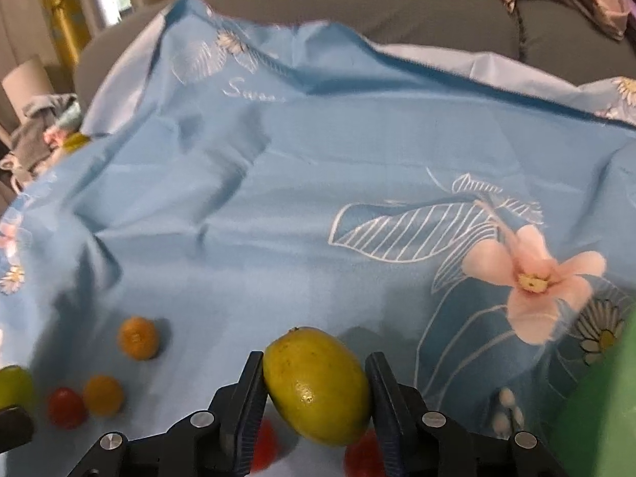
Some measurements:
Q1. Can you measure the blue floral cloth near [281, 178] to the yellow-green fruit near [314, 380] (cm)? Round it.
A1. 19

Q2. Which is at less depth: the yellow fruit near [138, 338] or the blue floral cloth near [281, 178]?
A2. yellow fruit

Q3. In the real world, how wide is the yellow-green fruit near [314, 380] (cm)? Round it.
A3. 3

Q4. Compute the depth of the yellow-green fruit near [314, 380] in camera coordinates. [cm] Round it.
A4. 10

